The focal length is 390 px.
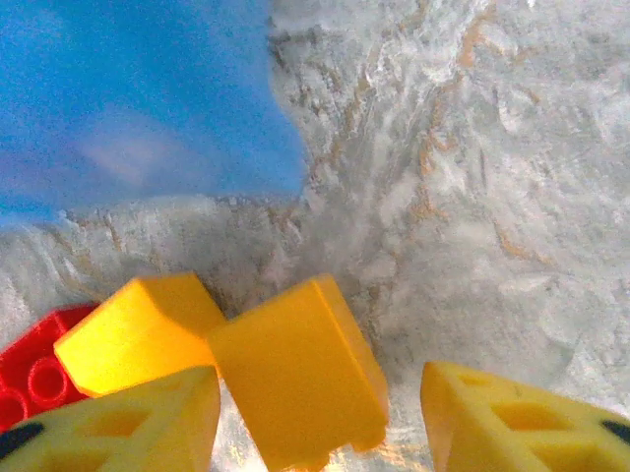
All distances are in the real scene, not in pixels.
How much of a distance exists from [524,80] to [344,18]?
0.060 m

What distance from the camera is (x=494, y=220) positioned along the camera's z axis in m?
0.115

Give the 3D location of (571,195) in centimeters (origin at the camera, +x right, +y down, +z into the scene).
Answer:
(7.5, -1.2, 11.2)

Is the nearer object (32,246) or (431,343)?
(431,343)

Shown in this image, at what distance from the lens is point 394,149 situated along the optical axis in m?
0.121

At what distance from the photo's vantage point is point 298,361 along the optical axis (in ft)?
0.297

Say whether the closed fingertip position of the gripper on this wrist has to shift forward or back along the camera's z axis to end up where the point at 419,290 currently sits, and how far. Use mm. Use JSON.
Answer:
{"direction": "forward", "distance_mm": 24}

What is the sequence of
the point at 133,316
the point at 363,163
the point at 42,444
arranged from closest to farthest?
1. the point at 42,444
2. the point at 133,316
3. the point at 363,163

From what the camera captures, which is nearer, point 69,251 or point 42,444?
point 42,444

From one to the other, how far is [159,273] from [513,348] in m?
0.115

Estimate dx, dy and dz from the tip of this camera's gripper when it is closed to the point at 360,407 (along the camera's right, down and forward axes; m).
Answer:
(0.009, 0.004, -0.005)

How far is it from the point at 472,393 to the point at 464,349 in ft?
0.149

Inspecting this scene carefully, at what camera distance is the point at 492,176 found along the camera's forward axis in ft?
0.379

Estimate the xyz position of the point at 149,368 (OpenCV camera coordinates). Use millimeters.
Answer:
(-46, 36, 104)

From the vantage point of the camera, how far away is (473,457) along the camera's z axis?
2.54 inches

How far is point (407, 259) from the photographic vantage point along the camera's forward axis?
119 millimetres

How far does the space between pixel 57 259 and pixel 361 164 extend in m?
0.114

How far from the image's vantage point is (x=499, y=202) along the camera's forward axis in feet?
0.377

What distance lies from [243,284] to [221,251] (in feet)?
0.044

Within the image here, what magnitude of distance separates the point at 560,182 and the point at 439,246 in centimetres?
4.0

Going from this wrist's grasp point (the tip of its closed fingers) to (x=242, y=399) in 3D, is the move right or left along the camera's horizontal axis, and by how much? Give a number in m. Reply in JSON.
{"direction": "left", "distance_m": 0.019}

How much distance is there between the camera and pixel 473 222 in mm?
116

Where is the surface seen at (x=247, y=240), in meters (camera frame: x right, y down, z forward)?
(-0.023, 0.001, 0.127)

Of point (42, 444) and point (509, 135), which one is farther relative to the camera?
point (509, 135)

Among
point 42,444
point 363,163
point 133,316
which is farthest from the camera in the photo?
point 363,163

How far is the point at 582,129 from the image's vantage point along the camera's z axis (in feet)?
0.367

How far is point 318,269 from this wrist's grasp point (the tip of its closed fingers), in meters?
0.039
